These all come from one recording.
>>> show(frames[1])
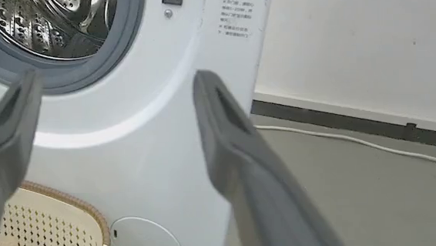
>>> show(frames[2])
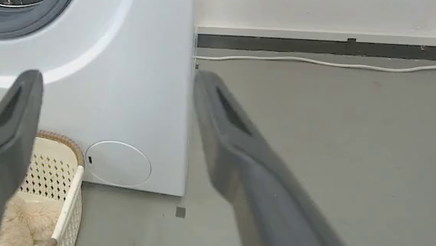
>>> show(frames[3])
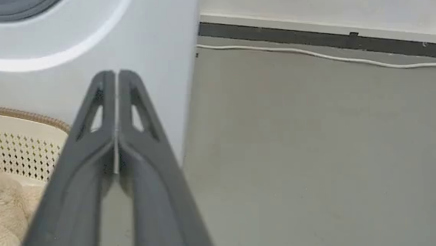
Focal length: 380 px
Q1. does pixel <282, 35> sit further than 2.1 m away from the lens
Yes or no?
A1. No

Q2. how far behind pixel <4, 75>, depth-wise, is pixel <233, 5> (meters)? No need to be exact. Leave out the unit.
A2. 0.50

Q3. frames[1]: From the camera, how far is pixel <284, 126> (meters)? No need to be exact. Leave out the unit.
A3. 1.07

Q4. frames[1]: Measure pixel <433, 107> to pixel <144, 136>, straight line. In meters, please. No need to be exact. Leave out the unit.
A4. 0.79

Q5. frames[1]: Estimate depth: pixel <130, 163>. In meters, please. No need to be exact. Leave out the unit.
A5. 0.52

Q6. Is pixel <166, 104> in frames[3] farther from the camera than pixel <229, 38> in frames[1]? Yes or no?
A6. Yes

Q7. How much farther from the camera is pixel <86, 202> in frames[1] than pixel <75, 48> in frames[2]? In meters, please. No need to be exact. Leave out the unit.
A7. 0.08

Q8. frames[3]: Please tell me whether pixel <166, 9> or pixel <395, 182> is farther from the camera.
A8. pixel <395, 182>

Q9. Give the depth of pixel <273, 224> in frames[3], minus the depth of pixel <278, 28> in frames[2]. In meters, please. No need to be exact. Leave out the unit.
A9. -0.36

